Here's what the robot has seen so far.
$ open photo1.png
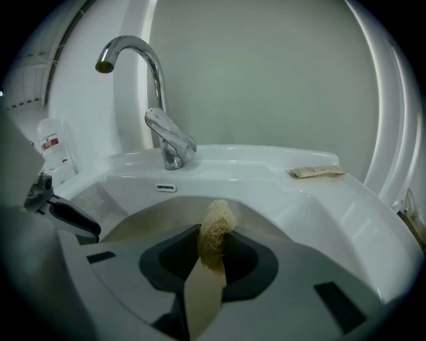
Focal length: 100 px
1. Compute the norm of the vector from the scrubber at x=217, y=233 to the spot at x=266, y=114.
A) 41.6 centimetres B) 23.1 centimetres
A)
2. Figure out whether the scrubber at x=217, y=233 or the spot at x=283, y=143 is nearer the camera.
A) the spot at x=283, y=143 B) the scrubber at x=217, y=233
B)
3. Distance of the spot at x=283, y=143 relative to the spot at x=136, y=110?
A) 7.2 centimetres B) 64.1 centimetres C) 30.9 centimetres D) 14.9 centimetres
B)
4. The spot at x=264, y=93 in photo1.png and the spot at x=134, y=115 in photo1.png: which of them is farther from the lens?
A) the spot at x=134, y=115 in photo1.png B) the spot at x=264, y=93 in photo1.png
A)
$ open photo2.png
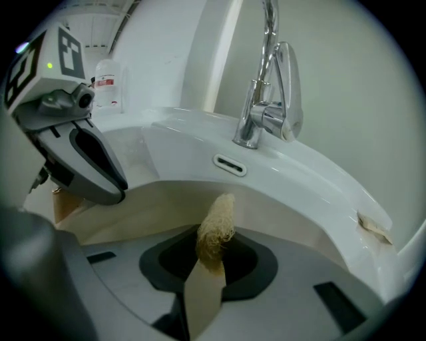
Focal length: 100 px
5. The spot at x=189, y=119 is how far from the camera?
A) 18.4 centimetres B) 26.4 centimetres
B)
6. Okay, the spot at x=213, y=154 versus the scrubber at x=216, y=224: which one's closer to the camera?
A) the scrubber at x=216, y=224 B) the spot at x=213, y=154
A)
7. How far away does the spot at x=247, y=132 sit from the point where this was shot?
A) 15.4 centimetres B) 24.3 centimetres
A)
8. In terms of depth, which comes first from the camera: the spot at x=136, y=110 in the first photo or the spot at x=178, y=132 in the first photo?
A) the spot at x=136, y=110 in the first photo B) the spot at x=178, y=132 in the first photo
B)
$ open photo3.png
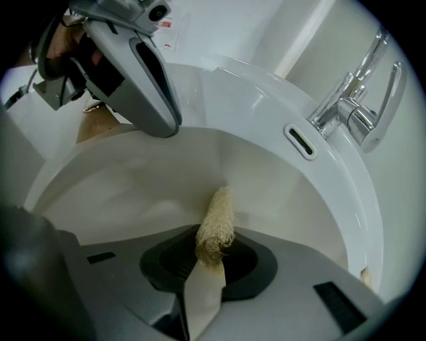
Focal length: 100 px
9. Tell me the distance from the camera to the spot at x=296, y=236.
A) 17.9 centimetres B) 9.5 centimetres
B)
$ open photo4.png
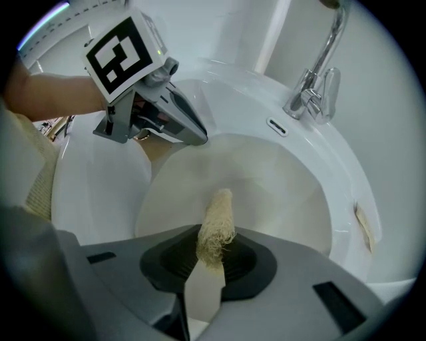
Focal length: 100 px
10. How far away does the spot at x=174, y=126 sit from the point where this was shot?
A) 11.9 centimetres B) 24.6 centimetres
A)
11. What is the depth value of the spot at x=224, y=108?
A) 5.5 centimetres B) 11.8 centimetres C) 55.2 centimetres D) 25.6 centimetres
D)
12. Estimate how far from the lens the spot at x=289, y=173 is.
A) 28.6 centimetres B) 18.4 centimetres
B)
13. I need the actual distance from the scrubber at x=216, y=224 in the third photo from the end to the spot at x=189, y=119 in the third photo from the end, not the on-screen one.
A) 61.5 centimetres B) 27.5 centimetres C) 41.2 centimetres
B)
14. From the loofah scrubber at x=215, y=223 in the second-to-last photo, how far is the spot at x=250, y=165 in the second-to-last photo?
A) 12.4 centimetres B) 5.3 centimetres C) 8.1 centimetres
C)
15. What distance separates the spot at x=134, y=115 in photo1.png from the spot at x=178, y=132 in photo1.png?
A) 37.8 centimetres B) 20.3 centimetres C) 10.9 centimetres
A)
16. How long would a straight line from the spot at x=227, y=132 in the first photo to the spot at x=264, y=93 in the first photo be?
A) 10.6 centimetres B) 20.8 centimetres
B)
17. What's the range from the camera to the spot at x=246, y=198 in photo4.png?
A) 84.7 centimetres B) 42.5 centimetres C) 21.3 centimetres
C)
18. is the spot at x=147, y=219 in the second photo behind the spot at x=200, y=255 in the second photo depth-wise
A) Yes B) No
A)
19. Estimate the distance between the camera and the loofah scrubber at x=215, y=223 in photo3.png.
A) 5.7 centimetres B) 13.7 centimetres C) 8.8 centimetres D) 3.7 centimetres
C)
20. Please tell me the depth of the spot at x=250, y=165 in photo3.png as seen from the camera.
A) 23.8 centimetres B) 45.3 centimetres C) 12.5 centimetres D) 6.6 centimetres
C)
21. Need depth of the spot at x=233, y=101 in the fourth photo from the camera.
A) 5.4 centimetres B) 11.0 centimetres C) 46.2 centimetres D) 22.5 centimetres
D)
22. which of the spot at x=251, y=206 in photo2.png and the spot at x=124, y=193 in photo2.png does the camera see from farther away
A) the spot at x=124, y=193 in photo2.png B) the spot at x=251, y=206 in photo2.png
B)
